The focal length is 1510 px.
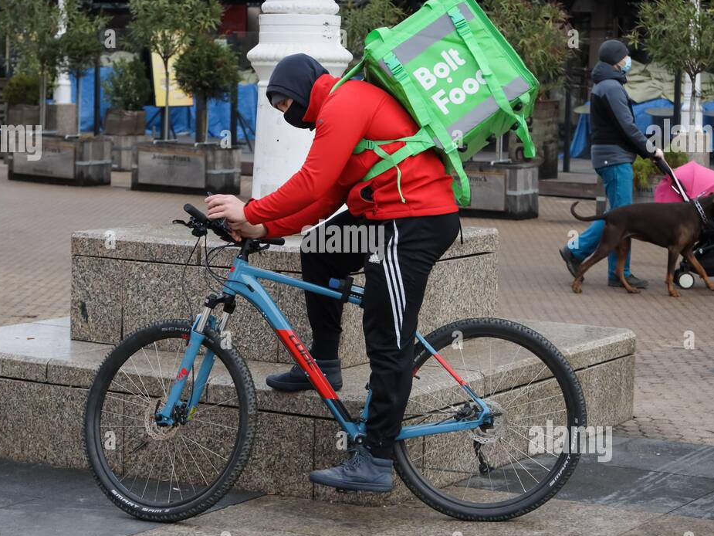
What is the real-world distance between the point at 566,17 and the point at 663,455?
14260 millimetres

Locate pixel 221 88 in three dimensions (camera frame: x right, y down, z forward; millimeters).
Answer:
(-1845, -2451, 20591)

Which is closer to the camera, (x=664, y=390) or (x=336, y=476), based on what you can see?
(x=336, y=476)

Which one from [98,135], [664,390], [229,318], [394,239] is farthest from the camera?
[98,135]

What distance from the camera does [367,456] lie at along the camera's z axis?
5466 mm

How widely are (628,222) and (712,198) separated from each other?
0.80 meters

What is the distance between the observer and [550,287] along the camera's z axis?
12.4 metres

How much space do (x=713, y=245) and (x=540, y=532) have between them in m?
7.50

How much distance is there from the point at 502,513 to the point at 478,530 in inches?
4.5

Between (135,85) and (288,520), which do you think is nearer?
(288,520)

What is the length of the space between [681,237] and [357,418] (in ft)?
22.4

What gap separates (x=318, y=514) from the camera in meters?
5.64

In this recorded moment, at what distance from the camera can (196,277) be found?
6.56 m

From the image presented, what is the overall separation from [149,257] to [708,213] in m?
6.68

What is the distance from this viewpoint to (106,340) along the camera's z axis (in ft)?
22.4

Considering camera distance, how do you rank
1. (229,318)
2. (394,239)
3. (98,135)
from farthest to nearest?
(98,135), (229,318), (394,239)

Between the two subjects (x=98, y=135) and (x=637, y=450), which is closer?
(x=637, y=450)

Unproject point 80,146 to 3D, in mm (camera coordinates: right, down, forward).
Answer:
(-3832, -1686, 20881)

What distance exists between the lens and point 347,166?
17.6 ft

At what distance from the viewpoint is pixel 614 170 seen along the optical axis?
12416 mm

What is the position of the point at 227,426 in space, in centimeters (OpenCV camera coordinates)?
(-50, 62, 586)

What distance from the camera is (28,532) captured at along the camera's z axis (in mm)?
5320

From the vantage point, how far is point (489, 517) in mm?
5492
